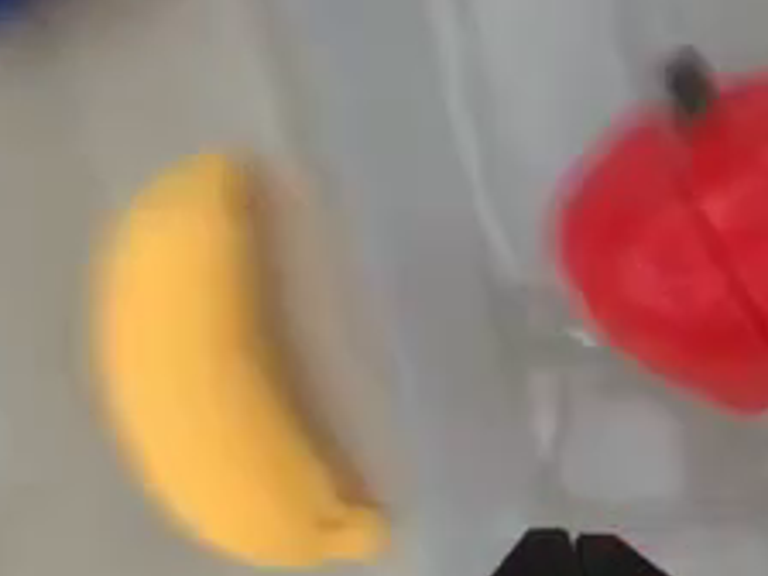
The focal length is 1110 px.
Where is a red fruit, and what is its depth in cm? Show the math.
Position in the image: (721, 217)
Edge pixels: (695, 392), (755, 72)
Size in the image = √((755 - 695)² + (392 - 72)²) = 326 px
Physical size ≈ 5.4 cm
Distance from the camera = focal length · physical size / size in the image = 1110 · 5.4 / 326 = 18.4 cm
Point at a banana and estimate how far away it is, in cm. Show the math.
Position in the image: (193, 402)
Edge pixels: (137, 198), (284, 568)
Size in the image = √((284 - 137)² + (568 - 198)²) = 398 px
Physical size ≈ 8.2 cm
Distance from the camera = focal length · physical size / size in the image = 1110 · 8.2 / 398 = 22.9 cm
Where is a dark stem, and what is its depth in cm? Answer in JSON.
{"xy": [690, 80], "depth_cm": 18.8}
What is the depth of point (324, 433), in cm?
25.2
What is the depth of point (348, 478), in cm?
25.2
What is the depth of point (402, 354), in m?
0.247
